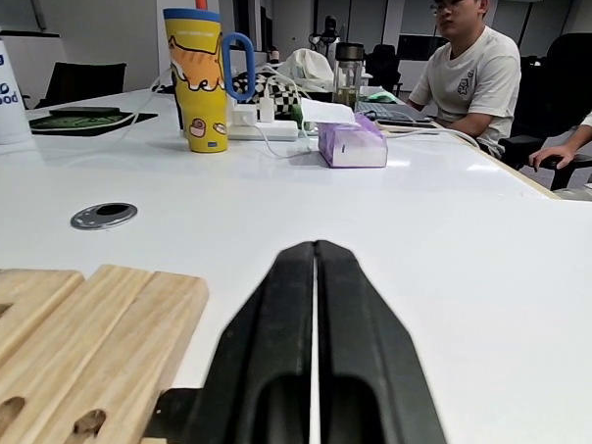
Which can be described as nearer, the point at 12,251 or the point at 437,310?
the point at 437,310

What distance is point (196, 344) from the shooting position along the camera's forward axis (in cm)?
17.3

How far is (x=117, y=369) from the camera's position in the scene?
135 millimetres

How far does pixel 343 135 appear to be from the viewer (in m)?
0.472

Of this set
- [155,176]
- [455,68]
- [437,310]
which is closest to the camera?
[437,310]

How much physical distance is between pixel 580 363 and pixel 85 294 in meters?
0.292

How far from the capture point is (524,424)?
132mm

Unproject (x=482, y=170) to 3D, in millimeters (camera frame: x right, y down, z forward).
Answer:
(315, -87, 497)

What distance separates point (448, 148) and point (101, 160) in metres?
0.643

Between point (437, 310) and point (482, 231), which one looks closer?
point (437, 310)

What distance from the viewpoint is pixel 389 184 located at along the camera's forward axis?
16.74 inches

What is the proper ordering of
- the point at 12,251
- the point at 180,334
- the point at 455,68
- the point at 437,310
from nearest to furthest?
the point at 180,334, the point at 437,310, the point at 12,251, the point at 455,68

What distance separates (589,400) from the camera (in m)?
0.142

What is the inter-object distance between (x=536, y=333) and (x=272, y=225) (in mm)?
227

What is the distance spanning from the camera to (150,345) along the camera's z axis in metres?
0.147

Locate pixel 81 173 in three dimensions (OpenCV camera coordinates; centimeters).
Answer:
(-29.5, -6.5, 42.9)

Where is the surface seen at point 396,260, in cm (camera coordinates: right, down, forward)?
(8.8, 3.3, 25.4)

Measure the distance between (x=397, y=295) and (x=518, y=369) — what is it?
0.263 feet

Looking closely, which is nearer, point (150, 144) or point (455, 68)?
point (150, 144)

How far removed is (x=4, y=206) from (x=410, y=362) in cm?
43.4

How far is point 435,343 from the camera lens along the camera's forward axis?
0.573 feet

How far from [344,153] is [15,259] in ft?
1.344

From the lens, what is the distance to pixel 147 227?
29.6 cm
